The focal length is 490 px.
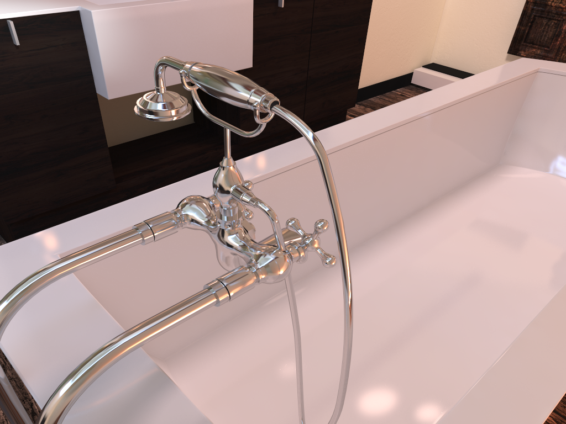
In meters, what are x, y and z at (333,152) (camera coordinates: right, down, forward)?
(0.13, -0.20, 1.23)

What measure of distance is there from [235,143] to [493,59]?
86.3 inches

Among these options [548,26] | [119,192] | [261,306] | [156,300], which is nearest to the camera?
[156,300]

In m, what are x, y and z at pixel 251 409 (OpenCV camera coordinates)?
(-0.07, 0.38, 1.04)

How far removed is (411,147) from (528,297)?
544 millimetres

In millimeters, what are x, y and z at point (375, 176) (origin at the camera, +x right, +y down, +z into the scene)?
(269, -161, 1431)

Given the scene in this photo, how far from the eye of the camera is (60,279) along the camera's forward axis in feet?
2.56

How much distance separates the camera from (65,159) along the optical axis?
66.6 inches

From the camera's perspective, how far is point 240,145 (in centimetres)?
225

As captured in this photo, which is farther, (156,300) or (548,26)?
(548,26)

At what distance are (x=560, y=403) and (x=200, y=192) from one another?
4.05 feet

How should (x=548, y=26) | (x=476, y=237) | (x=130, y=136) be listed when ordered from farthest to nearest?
1. (x=548, y=26)
2. (x=130, y=136)
3. (x=476, y=237)

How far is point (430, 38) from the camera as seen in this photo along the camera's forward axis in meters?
3.61

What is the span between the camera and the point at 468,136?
174 cm

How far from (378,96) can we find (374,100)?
80 mm

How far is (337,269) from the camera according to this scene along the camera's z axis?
1420 mm

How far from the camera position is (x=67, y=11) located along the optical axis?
1465 mm

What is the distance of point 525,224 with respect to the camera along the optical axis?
5.43ft

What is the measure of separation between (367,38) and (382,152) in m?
2.00

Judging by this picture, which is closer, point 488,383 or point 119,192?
point 488,383

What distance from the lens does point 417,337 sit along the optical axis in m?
1.22

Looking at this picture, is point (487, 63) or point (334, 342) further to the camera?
point (487, 63)

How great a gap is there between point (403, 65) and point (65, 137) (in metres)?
2.63
